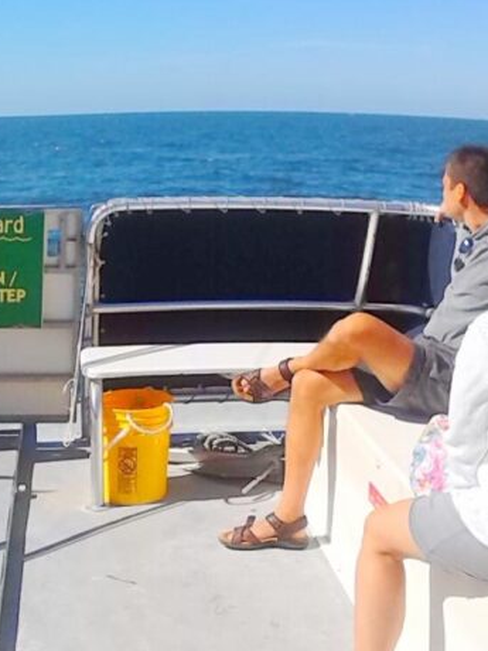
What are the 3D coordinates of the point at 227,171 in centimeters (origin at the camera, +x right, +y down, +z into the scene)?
(-73, -657, 4140)

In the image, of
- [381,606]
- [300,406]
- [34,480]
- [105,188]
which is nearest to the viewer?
[381,606]

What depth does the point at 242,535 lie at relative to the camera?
3.72 meters

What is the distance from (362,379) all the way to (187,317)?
1.45 metres

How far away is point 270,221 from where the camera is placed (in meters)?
4.75

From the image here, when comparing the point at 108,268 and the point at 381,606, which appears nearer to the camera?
the point at 381,606

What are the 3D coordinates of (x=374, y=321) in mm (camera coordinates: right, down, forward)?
(454, -12, 3385)

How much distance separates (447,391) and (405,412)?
0.18 metres

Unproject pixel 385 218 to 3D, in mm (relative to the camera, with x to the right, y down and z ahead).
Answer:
(697, -527, 4788)

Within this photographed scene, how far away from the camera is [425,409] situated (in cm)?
349

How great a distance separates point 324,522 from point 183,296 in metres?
1.52

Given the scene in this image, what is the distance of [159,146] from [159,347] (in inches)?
2298

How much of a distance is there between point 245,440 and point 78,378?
34.1 inches

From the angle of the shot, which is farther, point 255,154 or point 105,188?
point 255,154

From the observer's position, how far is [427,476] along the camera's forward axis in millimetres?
2779

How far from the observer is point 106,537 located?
3794 millimetres

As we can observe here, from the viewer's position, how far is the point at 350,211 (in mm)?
4737

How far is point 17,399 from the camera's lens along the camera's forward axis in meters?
4.66

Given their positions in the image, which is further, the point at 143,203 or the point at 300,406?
the point at 143,203

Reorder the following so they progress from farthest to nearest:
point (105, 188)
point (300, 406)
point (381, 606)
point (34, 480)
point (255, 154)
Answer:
point (255, 154) → point (105, 188) → point (34, 480) → point (300, 406) → point (381, 606)

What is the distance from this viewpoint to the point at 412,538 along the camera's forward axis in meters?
2.43

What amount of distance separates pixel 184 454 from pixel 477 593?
93.6 inches

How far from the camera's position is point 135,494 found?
162 inches
